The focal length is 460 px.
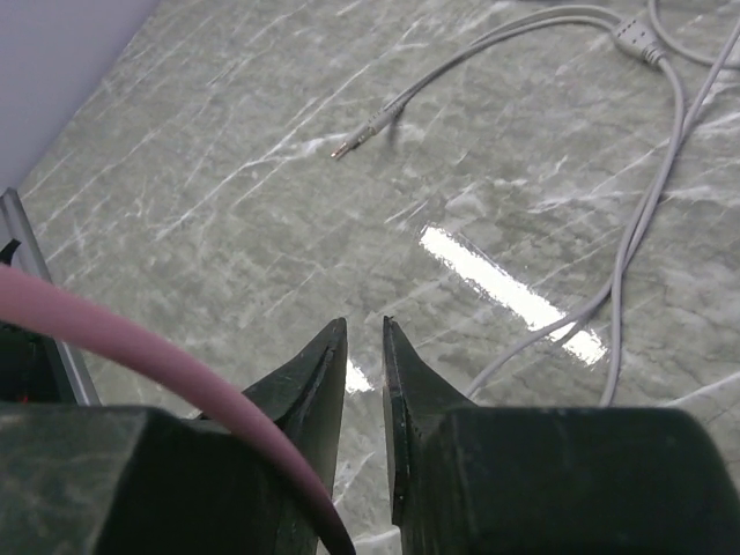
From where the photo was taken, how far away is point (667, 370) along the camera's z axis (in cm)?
19.2

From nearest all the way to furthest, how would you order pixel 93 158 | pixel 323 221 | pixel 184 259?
pixel 323 221 < pixel 184 259 < pixel 93 158

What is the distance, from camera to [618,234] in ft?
0.722

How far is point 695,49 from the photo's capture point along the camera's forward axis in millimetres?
232

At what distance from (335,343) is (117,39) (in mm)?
626

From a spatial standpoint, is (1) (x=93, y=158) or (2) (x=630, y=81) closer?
(2) (x=630, y=81)

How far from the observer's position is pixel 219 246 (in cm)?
35.3

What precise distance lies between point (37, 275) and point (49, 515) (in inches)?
21.90

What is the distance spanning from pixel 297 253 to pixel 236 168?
0.116 m

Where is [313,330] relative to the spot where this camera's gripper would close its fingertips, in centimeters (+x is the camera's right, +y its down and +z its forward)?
(-3.5, 1.6, 13.5)

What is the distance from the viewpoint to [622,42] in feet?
0.802

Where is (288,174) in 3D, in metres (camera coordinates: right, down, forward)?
(-0.068, -0.076, 0.343)

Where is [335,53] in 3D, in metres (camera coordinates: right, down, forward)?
(-0.035, -0.179, 0.366)

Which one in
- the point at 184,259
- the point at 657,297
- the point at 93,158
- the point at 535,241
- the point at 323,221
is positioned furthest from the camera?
the point at 93,158

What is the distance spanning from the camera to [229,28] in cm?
45.9

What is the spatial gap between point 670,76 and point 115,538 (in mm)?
283

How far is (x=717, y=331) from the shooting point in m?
0.188

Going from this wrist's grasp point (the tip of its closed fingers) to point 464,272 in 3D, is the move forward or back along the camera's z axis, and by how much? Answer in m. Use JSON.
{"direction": "forward", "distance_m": 0.101}

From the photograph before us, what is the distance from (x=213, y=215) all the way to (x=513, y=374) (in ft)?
0.876

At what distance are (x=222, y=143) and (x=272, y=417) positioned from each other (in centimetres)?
37.3

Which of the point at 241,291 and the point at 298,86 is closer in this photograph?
the point at 241,291

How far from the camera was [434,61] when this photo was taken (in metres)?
0.314

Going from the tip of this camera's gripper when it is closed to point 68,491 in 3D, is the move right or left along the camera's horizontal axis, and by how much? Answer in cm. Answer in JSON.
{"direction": "left", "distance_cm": 1.6}

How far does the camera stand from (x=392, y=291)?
0.267m

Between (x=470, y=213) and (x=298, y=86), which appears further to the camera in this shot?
(x=298, y=86)

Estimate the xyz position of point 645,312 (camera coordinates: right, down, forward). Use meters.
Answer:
(0.120, 0.017, 0.203)

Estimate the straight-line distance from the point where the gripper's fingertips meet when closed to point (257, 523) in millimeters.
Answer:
94
